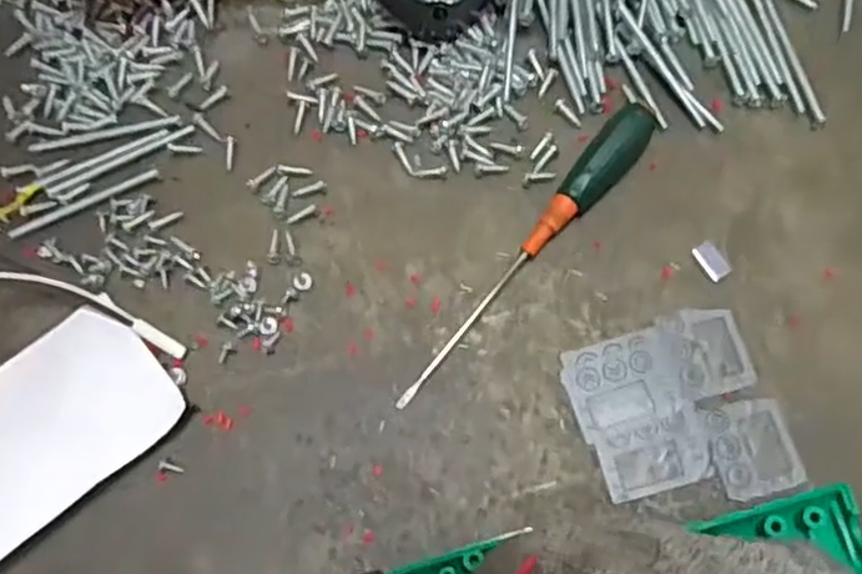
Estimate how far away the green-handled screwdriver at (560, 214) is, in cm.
29.2
